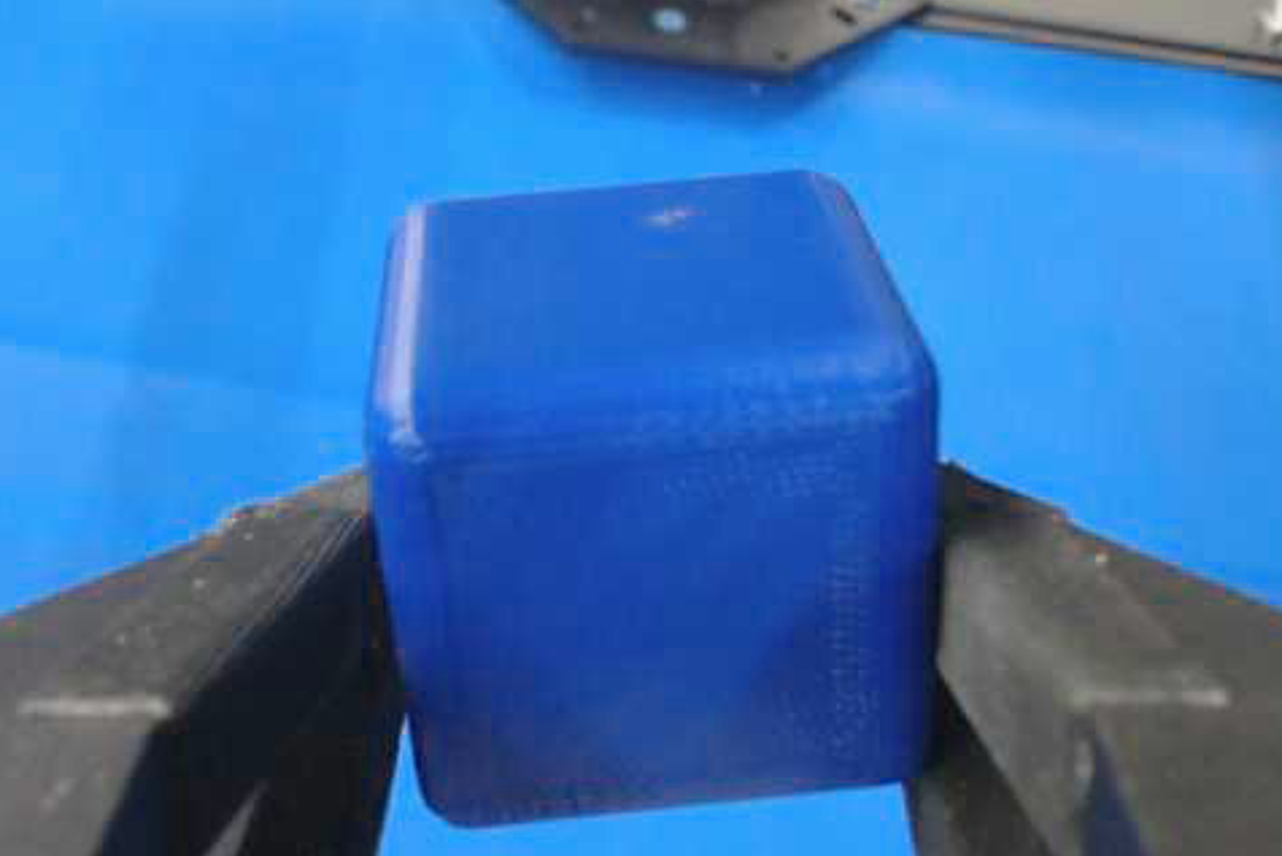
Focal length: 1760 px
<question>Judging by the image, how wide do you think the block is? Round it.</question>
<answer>4 centimetres</answer>
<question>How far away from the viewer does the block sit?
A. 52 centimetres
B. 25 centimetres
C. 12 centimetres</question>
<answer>C.</answer>
